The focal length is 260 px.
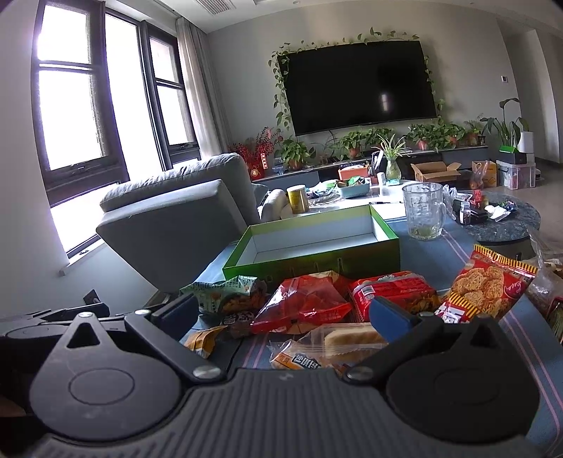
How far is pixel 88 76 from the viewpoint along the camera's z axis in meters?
1.032

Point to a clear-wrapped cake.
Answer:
(331, 347)

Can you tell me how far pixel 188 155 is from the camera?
2204 mm

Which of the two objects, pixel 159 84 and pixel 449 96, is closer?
pixel 159 84

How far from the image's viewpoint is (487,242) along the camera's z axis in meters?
0.693

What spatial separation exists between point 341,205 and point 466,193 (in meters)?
0.671

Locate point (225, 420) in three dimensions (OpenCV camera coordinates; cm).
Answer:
(-1.1, 3.5, 4.0)

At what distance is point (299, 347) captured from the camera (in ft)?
0.700

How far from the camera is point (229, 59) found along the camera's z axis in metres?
2.298

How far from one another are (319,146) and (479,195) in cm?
189.4

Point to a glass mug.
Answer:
(422, 211)

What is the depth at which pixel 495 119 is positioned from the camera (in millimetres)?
2002

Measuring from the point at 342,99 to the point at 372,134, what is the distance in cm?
46.8

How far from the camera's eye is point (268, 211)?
1.063m

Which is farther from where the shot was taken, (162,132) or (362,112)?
(362,112)

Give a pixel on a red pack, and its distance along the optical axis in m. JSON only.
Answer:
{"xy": [391, 291], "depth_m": 0.278}

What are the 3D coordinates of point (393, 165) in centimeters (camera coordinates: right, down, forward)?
(59.3, -38.2, 130.5)

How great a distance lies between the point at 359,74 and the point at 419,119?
0.781 metres

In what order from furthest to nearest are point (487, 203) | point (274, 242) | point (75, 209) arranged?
point (75, 209) > point (487, 203) > point (274, 242)

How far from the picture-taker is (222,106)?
2.453 metres

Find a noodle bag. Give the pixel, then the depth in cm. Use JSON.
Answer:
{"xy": [489, 287], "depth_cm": 19.6}
